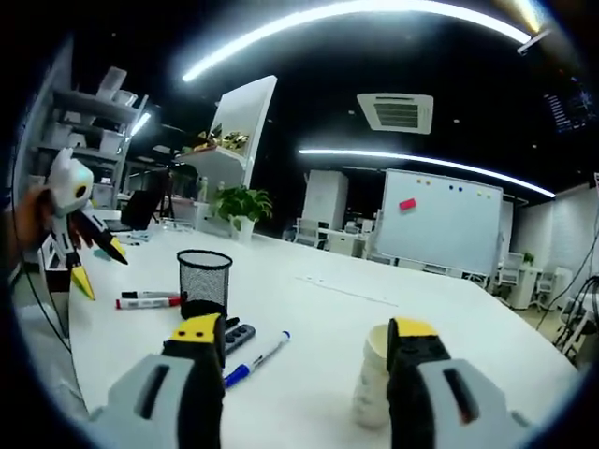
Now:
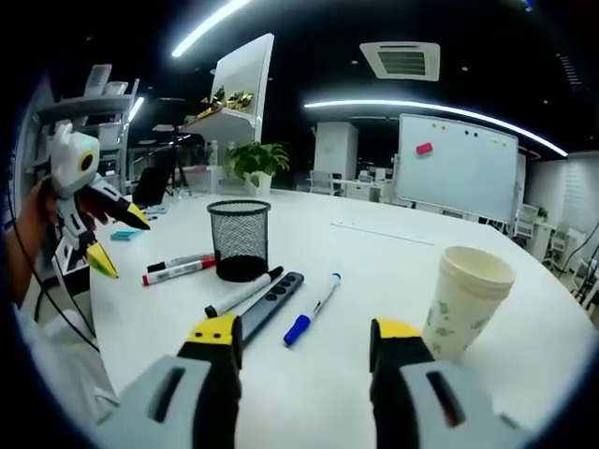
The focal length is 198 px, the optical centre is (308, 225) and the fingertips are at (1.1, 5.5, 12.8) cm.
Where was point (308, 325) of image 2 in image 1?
[247, 374]
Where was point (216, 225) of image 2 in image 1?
[183, 271]
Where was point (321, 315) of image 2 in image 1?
[263, 367]
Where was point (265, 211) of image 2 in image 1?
[227, 267]
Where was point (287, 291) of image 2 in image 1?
[236, 341]
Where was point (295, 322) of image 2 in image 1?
[235, 369]
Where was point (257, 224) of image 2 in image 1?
[219, 276]
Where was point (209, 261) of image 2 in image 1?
[176, 300]
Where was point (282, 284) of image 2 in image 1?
[233, 334]
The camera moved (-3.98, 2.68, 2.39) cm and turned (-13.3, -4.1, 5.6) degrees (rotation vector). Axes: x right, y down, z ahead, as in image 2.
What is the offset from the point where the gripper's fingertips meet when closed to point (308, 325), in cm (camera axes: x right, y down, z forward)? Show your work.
Same point in image 1: (247, 374)
Lens distortion: too large to triangulate
Estimated depth ≈ 17.3 cm
Right of the camera ≈ 0.0 cm
Down from the camera ≈ 9.7 cm
Offset = (right, down, depth) - fingertips = (0.0, 9.7, 17.3) - (1.1, 5.5, 12.8) = (-1.1, 4.2, 4.5) cm
If I closed now, would that point be between the fingertips? no
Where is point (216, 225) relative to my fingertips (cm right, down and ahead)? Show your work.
Same point in image 1: (183, 271)
Lens distortion: too large to triangulate
Estimated depth ≈ 22.9 cm
Right of the camera ≈ -11.5 cm
Down from the camera ≈ 0.1 cm
Offset = (right, down, depth) - fingertips = (-11.5, 0.1, 22.9) - (1.1, 5.5, 12.8) = (-12.6, -5.4, 10.1) cm
If I closed now, would that point be between the fingertips? no
